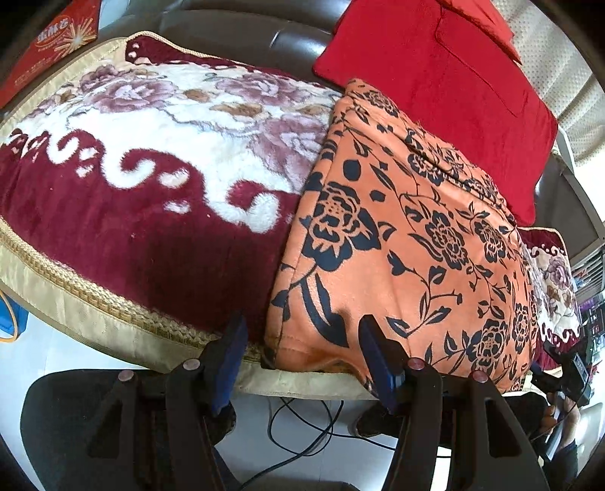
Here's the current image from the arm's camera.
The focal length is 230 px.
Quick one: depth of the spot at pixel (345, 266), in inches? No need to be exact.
6 in

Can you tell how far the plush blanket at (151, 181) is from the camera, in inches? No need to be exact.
5 in

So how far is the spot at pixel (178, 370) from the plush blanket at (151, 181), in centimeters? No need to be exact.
14 cm

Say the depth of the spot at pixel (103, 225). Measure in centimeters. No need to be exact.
12 cm

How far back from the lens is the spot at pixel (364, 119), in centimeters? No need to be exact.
23 cm

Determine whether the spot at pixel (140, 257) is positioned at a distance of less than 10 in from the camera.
yes

